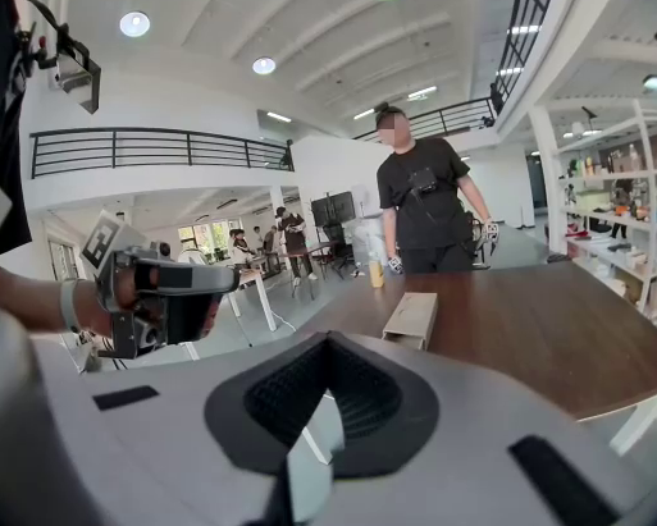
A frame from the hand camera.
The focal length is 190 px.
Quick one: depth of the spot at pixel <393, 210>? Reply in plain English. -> The spot at pixel <393, 210> lies at roughly 1.17 metres from the camera.
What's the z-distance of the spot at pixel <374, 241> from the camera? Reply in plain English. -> Measured from the camera, the spot at pixel <374, 241> is 2.99 metres away.
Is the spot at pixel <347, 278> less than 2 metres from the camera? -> No.
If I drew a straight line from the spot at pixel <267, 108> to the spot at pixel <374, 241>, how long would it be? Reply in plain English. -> The vector from the spot at pixel <267, 108> to the spot at pixel <374, 241> has a length of 5.15 metres.
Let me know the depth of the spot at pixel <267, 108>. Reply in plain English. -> The camera is separated from the spot at pixel <267, 108> by 4.50 metres.
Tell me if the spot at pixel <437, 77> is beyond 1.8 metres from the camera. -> Yes.
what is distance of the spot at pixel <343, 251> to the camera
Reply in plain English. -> The scene depth at the spot at pixel <343, 251> is 4.16 metres.
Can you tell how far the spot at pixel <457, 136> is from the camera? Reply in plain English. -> The camera sees the spot at pixel <457, 136> at a depth of 3.68 metres.
